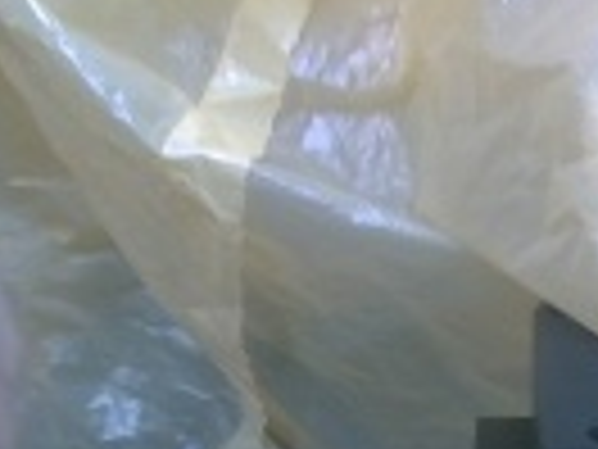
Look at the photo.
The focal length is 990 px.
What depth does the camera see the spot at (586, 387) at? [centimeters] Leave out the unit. 8.4
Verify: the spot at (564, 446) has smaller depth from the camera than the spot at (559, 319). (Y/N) Y
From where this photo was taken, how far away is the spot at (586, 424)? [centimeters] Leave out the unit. 7.9
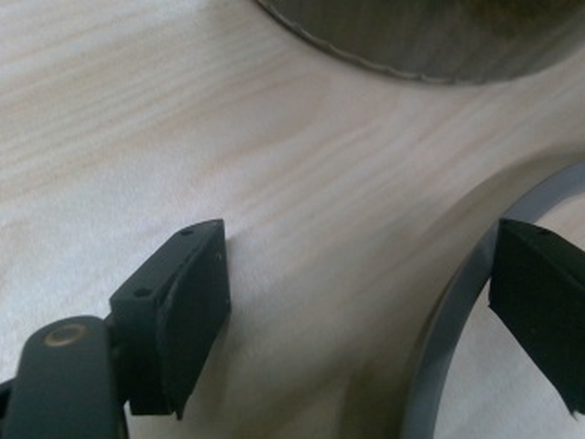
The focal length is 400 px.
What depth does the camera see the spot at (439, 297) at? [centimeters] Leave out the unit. 11.1
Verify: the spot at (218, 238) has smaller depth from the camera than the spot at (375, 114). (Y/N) Y
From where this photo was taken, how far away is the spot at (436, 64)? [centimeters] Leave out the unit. 12.3
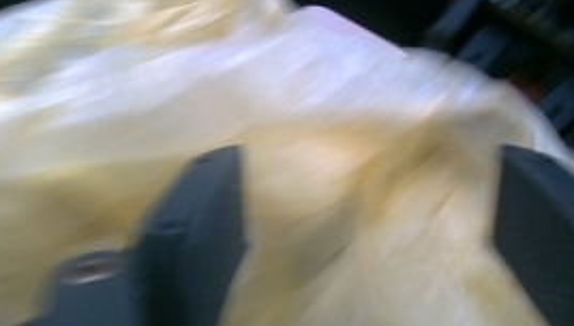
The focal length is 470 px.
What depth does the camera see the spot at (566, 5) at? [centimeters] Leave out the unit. 13.2
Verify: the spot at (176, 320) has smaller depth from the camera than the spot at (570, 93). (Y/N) Y
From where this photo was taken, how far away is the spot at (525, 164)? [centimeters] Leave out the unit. 9.1
